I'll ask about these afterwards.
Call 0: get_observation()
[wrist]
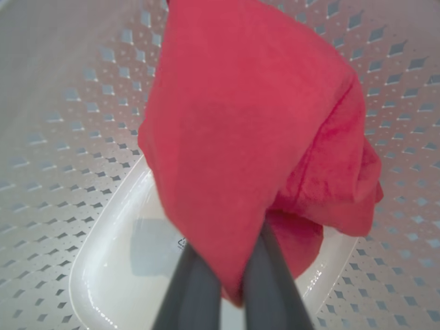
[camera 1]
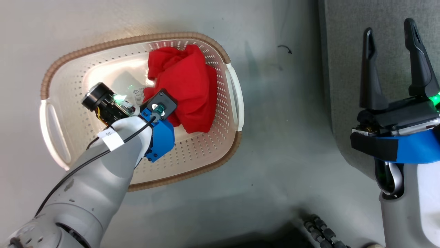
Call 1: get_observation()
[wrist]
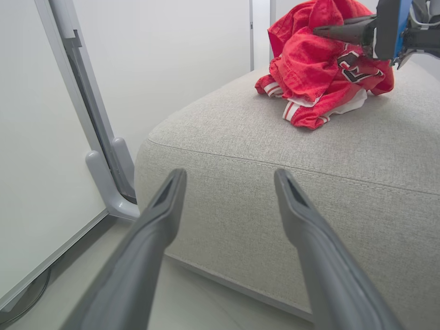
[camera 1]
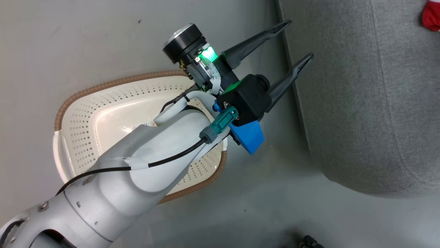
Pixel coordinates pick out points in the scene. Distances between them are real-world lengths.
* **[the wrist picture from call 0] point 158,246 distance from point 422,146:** 8.1 inches
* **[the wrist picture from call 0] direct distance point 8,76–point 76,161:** 2.6 inches
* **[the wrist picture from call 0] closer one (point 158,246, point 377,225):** point 377,225
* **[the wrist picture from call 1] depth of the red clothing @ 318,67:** 10.9 inches
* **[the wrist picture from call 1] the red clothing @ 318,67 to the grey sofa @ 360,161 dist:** 5.1 inches
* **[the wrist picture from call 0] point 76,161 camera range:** 5.7 inches
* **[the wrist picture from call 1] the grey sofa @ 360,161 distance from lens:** 9.3 inches
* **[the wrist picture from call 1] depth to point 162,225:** 3.1 inches
